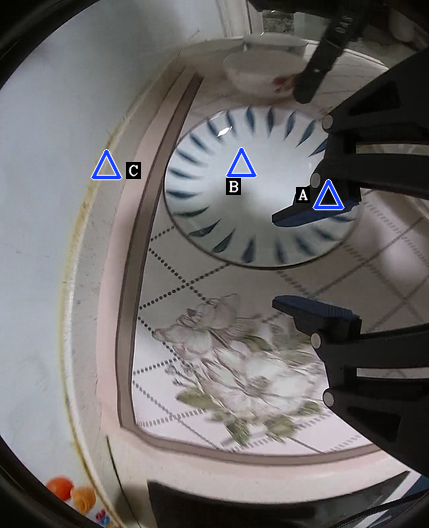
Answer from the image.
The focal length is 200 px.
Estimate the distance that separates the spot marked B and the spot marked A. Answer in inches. 5.6
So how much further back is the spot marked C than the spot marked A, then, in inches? 4.6
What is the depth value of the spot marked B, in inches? 7.6
